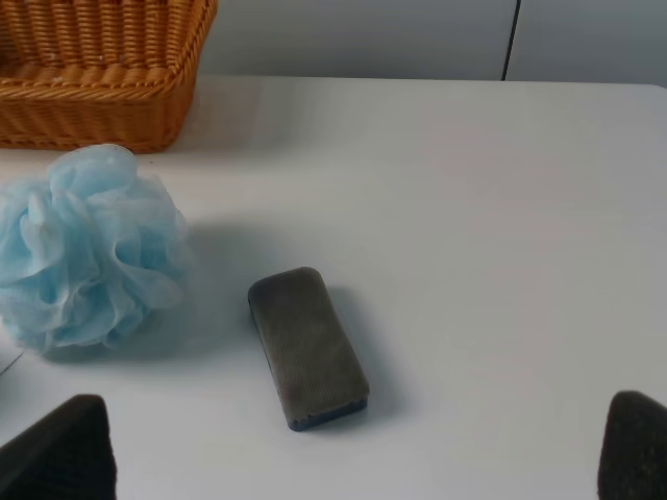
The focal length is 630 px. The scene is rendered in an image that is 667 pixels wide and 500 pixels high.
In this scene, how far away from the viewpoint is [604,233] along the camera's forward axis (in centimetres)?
49.0

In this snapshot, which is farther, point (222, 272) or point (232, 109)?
point (232, 109)

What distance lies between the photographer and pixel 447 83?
2.073ft

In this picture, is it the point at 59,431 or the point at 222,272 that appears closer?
the point at 59,431

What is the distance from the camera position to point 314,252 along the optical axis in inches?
18.96

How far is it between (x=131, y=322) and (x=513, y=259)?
0.906ft

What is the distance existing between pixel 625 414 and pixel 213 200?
445 millimetres

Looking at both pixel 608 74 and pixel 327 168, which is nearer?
pixel 327 168

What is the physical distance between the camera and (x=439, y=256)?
47.6cm

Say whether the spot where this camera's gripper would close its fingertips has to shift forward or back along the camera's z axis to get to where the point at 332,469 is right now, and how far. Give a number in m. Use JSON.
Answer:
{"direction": "forward", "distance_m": 0.244}

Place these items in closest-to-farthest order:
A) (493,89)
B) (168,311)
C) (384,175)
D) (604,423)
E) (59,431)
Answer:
(59,431) → (604,423) → (168,311) → (384,175) → (493,89)

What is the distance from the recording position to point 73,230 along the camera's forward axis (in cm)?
36.6

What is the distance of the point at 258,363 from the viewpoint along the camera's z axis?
0.414 metres

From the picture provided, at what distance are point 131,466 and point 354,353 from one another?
0.145 m

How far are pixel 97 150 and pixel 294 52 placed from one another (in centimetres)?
32.2

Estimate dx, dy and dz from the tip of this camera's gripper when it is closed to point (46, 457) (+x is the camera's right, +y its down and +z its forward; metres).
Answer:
(-0.046, -0.001, -0.028)

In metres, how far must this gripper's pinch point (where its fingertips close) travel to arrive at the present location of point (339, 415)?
0.264

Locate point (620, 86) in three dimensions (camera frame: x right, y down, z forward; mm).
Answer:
(283, -164, 620)

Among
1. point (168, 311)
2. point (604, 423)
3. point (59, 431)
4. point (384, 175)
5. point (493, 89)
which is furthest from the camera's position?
point (493, 89)

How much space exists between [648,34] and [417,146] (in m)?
0.290

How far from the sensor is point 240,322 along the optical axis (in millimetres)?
438

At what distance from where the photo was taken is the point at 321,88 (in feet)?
2.072

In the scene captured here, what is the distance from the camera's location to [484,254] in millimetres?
477

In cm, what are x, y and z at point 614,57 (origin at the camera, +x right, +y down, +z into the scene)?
(29.9, -20.7, 66.9)

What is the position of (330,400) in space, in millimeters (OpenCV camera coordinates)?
(0, 85, 365)

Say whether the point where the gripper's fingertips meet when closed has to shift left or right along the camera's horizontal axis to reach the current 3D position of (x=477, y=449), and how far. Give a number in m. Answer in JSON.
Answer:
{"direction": "right", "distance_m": 0.081}

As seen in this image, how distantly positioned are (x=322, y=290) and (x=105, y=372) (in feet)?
0.496
